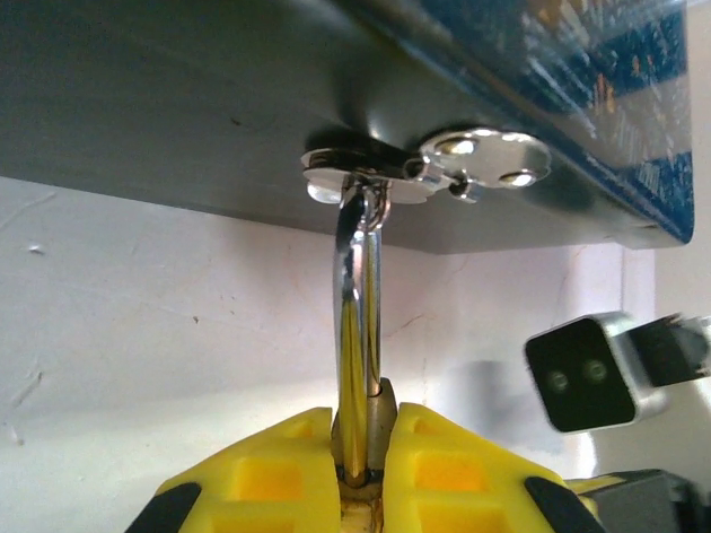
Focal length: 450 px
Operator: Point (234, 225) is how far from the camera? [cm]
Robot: Looks like 12.1 centimetres.
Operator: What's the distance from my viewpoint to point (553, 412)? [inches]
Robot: Close to 7.4 inches.
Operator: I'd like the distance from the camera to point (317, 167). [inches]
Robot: Its depth is about 2.6 inches.
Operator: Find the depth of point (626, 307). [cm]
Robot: Point (626, 307) sits about 42.6 centimetres away.
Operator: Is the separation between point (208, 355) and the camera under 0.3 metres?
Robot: Yes.
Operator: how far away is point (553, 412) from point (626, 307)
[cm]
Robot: I'd say 29.8 centimetres.
